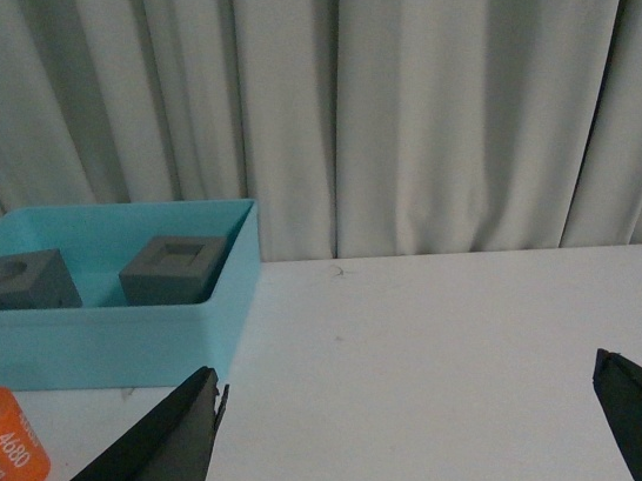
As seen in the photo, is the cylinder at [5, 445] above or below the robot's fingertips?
below
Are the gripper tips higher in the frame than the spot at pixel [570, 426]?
yes
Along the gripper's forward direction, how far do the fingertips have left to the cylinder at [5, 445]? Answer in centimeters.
about 15.2 cm
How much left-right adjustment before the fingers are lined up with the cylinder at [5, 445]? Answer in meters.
left: 0.261 m
